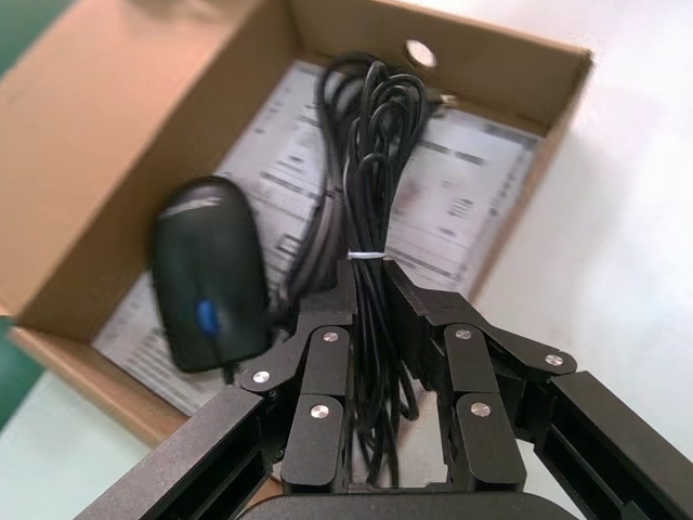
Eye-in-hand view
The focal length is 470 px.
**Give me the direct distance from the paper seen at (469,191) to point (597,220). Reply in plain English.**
The 3D distance between the paper seen at (469,191) and point (597,220) comes to 6.5 cm.

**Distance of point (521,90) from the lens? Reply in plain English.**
Measured from the camera, point (521,90) is 24.3 cm away.

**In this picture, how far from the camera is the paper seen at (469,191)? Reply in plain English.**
The distance from the camera to the paper seen at (469,191) is 25.4 cm.

